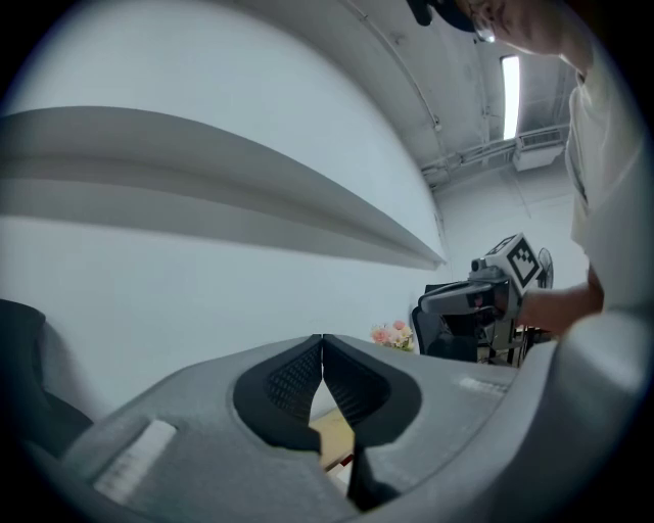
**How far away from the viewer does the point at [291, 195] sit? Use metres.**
0.438 m

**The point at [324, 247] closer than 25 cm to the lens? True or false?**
false

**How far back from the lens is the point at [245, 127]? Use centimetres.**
22.3 cm

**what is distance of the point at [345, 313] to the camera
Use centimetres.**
57.5 cm

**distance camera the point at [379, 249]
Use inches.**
32.9 in

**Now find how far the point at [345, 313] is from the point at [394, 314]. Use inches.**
18.7 in

